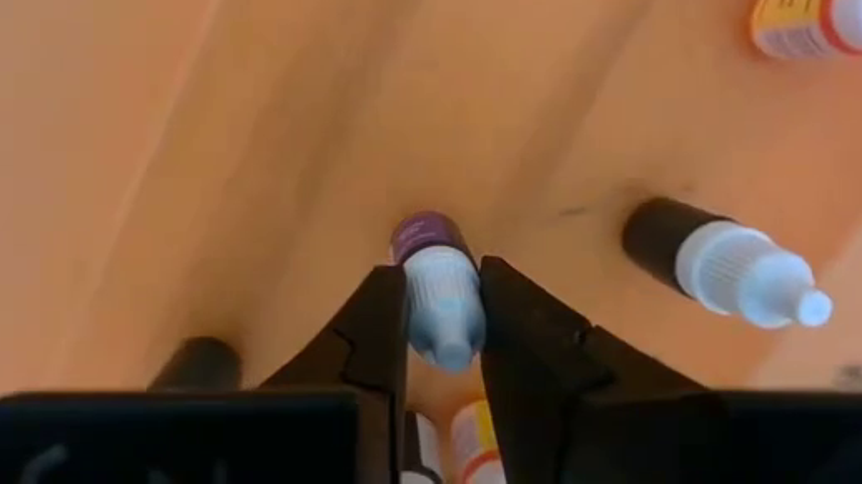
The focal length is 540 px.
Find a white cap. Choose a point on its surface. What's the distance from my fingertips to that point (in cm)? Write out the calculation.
Where the fingertips would meet: pixel (442, 279), depth: about 10.9 cm
White cap: pixel (749, 278), depth: about 9.5 cm
Forward = object depth - fingertip depth = 9.5 - 10.9 = -1.4 cm
Right of the fingertips: about 5.3 cm
Down from the fingertips: about -0.2 cm
Distance = sqrt(forward^2 + right^2 + down^2) = sqrt((-1.4)^2 + 5.3^2 + (-0.2)^2) = 5.5 cm
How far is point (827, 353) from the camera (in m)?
0.135
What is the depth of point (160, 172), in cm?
12.3
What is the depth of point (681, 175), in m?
0.126
